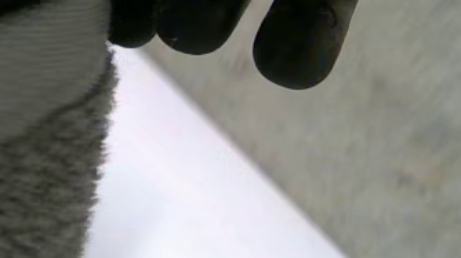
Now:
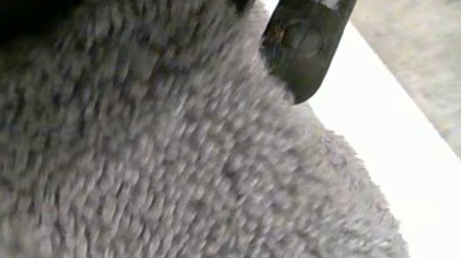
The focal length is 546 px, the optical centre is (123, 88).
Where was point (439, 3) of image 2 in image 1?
[389, 184]
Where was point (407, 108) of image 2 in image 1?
out of view
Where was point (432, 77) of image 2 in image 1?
out of view
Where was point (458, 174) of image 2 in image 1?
out of view
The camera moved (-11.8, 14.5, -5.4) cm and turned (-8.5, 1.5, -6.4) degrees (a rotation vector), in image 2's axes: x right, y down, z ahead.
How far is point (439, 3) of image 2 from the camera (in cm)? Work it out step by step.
In image 1: (389, 184)
Lens distortion: small
With the camera's turn undone = (389, 184) rotated by (8.5, -1.5, 6.4) degrees = (359, 129)
Parallax in y = 129 - 3 = 126 px
Pixels from centre = 129 - 88 = 41 px
Depth = (focal length · move down - pixels from centre · move ahead) / parallax = (546 · 14.5 - 41 · (-5.4)) / 126 = (7917 - (-221.4)) / 126 = 8138.4 / 126 = 64.6 cm
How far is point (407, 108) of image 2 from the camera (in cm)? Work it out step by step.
In image 1: out of view, so can't triangulate
Depth by eye ≈ 64.9 cm
